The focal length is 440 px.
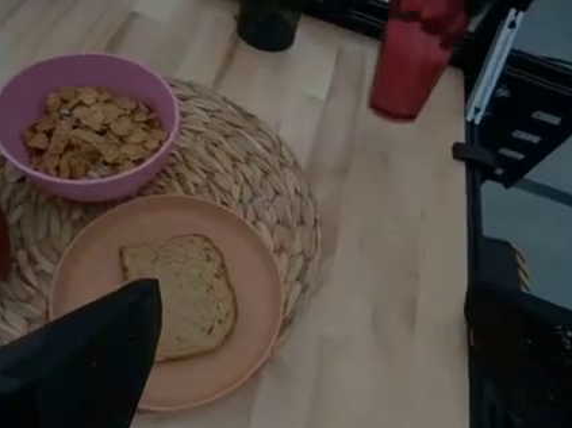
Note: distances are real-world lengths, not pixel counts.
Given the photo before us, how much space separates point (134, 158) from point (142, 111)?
2.60 inches

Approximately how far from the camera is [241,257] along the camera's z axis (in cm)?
40.3

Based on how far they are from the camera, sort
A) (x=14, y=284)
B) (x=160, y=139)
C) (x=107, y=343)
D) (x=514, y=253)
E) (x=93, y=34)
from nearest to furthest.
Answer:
(x=107, y=343) → (x=14, y=284) → (x=160, y=139) → (x=93, y=34) → (x=514, y=253)

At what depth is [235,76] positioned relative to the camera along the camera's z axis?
21.99 inches

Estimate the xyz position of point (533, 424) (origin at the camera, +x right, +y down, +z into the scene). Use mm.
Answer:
(48, 41, 84)

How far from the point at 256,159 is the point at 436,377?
28.5 centimetres

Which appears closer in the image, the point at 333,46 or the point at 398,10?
the point at 398,10

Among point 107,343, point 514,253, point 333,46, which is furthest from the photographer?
point 514,253

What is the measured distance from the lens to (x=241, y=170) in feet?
1.538

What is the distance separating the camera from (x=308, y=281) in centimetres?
42.4

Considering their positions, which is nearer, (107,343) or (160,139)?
(107,343)

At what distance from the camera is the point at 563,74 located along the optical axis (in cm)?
70.1

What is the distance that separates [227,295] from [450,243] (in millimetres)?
270

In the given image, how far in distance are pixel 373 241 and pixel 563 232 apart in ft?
5.388

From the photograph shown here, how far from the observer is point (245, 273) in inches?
15.63

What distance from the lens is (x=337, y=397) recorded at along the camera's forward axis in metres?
0.377

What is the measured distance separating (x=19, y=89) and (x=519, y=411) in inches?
17.07

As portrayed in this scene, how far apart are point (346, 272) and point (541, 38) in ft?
9.029

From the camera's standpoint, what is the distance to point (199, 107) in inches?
19.84

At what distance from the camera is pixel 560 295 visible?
1.589 m

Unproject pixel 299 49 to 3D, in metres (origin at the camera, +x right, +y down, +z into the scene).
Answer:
(0.019, -0.230, 0.616)

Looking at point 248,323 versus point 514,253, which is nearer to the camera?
point 248,323

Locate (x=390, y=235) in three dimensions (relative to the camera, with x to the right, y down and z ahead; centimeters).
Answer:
(11.5, 2.4, 48.4)
